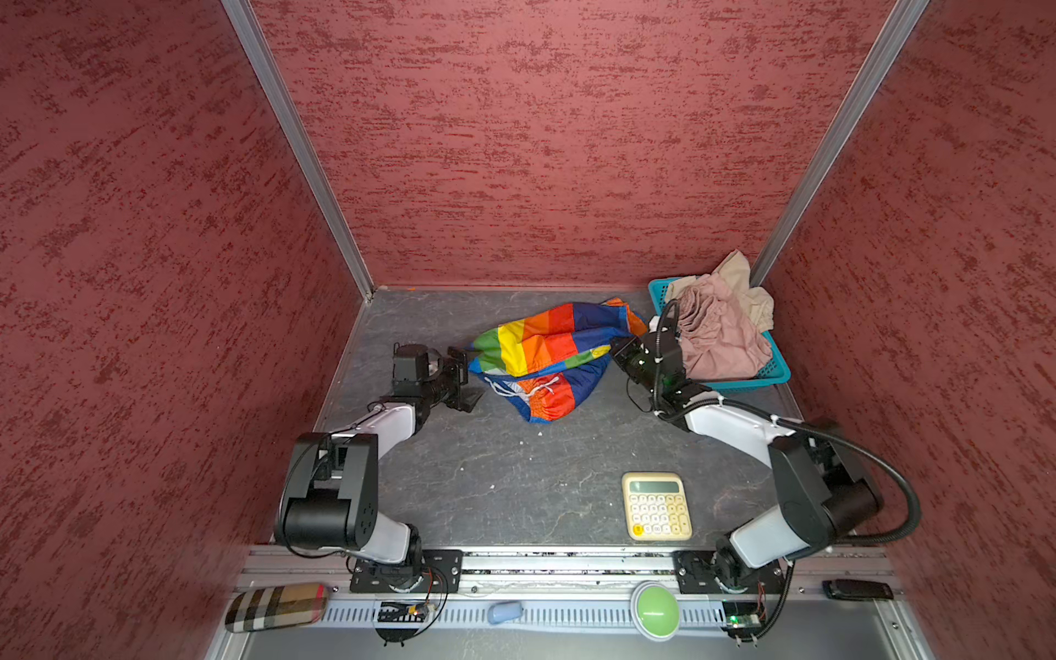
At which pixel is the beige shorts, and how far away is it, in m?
(735, 270), 1.132 m
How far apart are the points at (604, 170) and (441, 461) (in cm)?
78.6
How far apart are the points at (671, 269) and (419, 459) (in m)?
0.89
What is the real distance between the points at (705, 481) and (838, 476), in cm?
42.4
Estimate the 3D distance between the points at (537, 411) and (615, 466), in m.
0.22
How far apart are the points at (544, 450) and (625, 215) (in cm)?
64.6
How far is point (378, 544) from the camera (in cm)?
55.7
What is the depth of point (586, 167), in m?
0.97
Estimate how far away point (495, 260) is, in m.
1.20
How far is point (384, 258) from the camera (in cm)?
119.6
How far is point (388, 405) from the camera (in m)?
0.65
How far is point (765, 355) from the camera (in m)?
0.97
